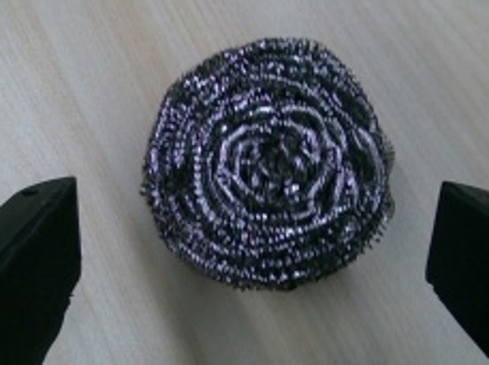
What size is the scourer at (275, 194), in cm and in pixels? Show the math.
Actual span ≈ 5.4 cm
Endpoints: (220, 52), (309, 281)
Apparent span = √((309 − 220)² + (281 − 52)²) = 246 px
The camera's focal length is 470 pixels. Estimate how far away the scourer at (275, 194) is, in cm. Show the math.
Distance from the camera = focal length × actual span ÷ apparent span = 470 × 5.4 ÷ 246 = 10.3 cm
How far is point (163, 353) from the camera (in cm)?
13.2
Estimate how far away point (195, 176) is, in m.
0.101
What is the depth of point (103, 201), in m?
0.138
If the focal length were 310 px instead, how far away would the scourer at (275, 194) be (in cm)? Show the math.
Distance from the camera = focal length × actual span ÷ apparent span = 310 × 5.4 ÷ 246 = 6.8 cm
